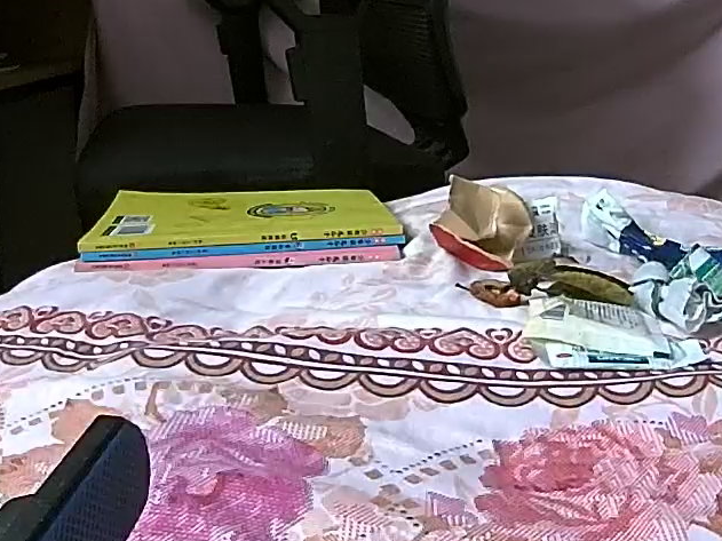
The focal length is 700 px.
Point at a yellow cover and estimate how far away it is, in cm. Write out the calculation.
Position in the image: (251, 217)
Edges: (97, 223), (388, 211)
Apparent size = sqrt((388 - 97)^2 + (223 - 211)^2) = 291 px
Real size ≈ 20.1 cm
Depth = focal length * real size / apparent size = 700 * 20.1 / 291 = 48.4 cm
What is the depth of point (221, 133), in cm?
83.6
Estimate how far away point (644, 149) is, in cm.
128.2
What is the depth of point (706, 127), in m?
1.278
